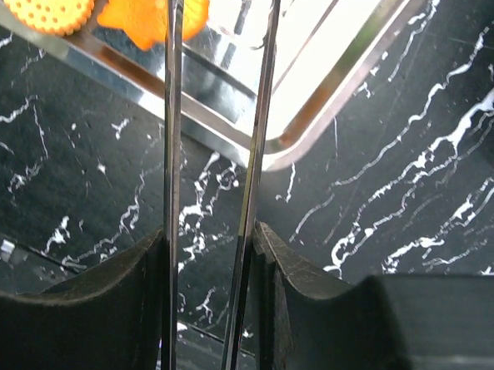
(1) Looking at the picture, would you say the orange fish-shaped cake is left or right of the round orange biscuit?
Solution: right
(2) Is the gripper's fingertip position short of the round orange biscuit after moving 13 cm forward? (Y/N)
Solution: N.
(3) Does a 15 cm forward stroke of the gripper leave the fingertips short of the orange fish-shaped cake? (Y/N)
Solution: N.
